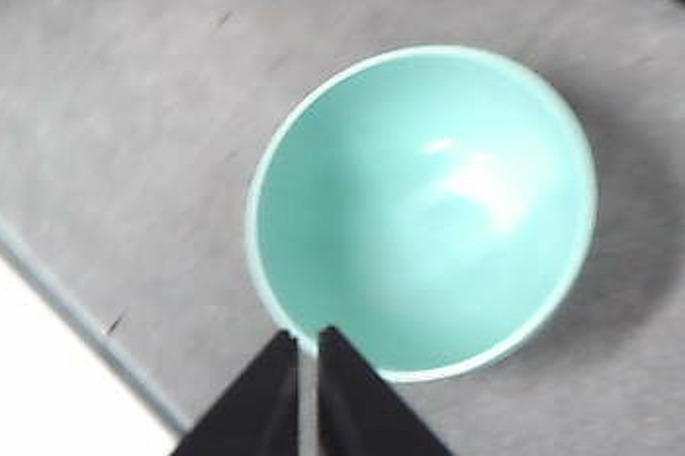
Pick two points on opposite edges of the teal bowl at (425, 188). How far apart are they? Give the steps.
Real span: about 11.8 cm
Opposite edges: (264, 153), (579, 266)
Span in pixels = sqrt((579 - 264)^2 + (266 - 153)^2) = 335 px
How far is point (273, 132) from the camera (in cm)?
40.3
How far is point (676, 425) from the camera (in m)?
0.29
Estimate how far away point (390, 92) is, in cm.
33.5
